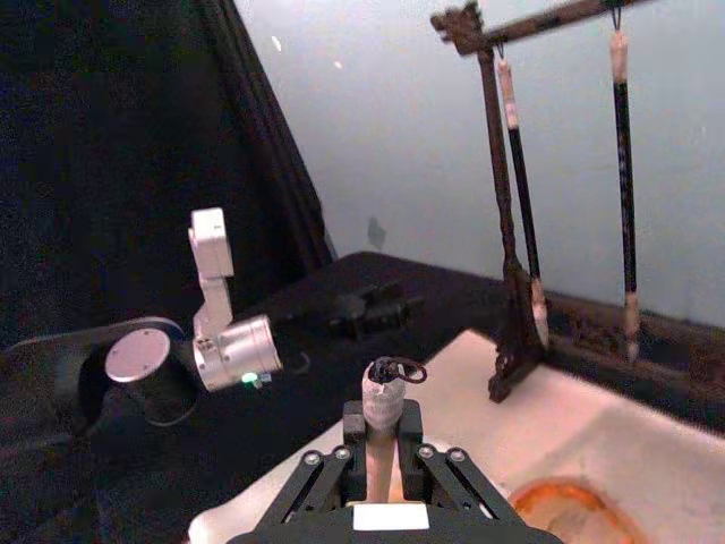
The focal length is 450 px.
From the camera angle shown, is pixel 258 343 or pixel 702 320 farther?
pixel 702 320

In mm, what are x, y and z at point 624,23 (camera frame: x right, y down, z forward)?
(248, -234, 414)

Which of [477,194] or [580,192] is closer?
[580,192]

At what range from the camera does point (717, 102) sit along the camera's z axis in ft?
1.273

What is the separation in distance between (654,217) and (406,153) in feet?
1.268

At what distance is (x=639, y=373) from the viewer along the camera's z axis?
374mm

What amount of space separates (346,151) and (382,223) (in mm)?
160

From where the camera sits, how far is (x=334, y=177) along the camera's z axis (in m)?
0.963

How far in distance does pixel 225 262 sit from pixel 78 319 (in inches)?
27.41

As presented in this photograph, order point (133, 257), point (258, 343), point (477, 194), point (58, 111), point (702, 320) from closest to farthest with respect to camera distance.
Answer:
point (258, 343)
point (702, 320)
point (477, 194)
point (58, 111)
point (133, 257)

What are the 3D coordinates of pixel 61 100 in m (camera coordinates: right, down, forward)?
(-0.538, -0.311, 0.797)

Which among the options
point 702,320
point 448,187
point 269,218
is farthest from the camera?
point 269,218

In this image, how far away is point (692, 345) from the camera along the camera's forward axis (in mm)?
331

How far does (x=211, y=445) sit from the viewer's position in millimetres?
544

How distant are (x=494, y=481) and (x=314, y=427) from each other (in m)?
0.214

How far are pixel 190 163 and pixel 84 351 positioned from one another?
1.997 ft

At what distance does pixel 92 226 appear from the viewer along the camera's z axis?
2.799 ft

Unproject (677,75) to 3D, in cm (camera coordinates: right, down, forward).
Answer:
(28.8, -17.9, 40.1)

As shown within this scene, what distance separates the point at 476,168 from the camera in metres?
0.640

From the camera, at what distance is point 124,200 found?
877mm

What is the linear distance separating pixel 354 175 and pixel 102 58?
51.5 centimetres

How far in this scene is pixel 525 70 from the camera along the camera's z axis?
512 mm

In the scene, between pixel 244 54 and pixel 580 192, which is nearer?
pixel 580 192
